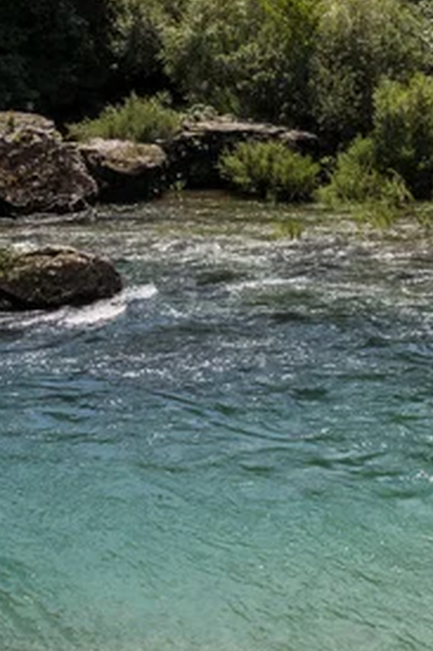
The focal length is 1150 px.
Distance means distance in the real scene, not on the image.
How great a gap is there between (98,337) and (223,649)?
7.58 meters

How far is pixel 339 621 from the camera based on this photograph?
7.67m

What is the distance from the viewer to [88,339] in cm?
1438

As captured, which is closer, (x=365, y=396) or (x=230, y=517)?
(x=230, y=517)

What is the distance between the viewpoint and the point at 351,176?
2437cm

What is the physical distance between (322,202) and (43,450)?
14.8m

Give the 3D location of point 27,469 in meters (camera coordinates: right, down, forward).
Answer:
(-1.65, 1.24, 10.19)

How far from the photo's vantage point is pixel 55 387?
1251 cm

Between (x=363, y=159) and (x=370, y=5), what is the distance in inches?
208

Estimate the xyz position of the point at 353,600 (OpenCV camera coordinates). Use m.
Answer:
(0.91, 1.81, 7.96)

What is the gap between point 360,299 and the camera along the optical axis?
1631 centimetres

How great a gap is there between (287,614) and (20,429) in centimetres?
424

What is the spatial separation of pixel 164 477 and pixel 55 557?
5.62ft

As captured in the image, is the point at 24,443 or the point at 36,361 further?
the point at 36,361

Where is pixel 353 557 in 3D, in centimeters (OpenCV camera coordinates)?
(99, 166, 862)

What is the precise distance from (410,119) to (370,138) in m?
1.10

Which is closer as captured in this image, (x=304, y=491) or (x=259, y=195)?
(x=304, y=491)

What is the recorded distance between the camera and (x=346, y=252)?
1956cm

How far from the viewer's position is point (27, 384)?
12.6 metres

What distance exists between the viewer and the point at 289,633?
24.6ft

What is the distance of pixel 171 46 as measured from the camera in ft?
98.8

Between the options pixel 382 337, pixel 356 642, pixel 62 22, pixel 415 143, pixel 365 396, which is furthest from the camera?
pixel 62 22

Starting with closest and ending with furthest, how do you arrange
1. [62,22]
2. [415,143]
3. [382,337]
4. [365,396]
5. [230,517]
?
[230,517]
[365,396]
[382,337]
[415,143]
[62,22]
